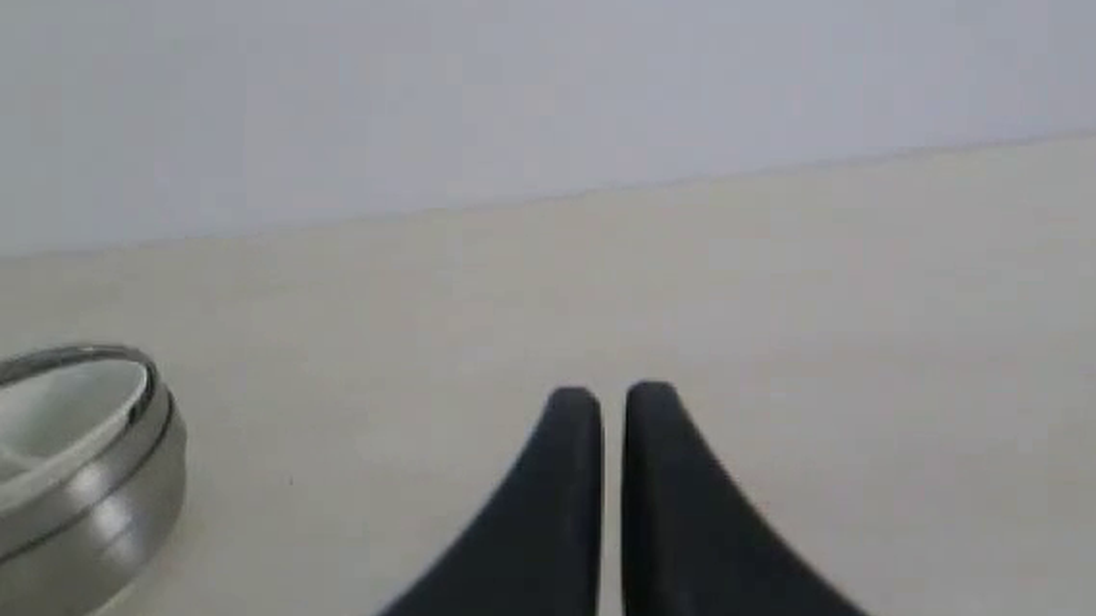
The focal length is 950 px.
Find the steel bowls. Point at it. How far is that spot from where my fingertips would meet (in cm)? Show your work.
Where the fingertips would meet: pixel (609, 452), depth ~ 12.0 cm
Steel bowls: pixel (106, 516), depth ~ 37.9 cm
Forward = object depth - fingertip depth = 37.9 - 12.0 = 25.9 cm
Right of the fingertips ~ -20.0 cm
Down from the fingertips ~ 9.3 cm
Total distance = sqrt(forward**2 + right**2 + down**2) = sqrt(25.9**2 + (-20.0)**2 + 9.3**2) = 34.0 cm
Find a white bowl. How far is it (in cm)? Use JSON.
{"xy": [58, 403], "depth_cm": 44.2}
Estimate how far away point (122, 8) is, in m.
0.687
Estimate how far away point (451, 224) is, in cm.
71.0
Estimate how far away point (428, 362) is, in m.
0.539
